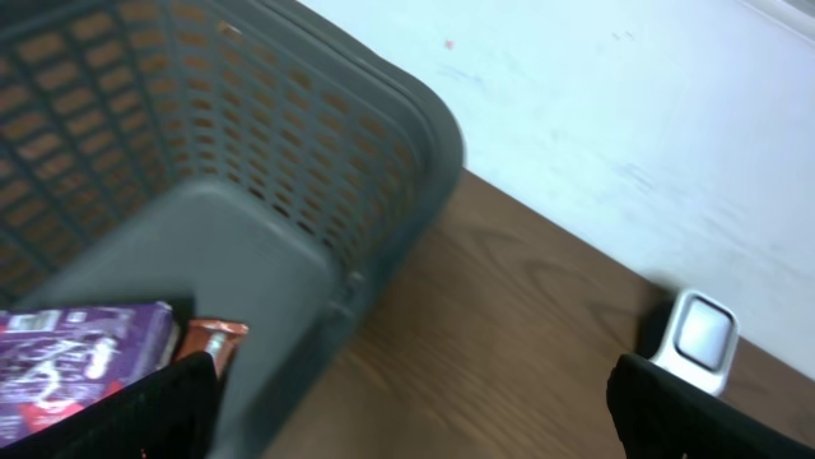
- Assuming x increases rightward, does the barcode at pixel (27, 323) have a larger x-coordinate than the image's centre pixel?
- No
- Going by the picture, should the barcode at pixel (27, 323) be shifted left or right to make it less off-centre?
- Right
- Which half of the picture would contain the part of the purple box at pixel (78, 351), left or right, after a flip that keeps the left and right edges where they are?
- Left
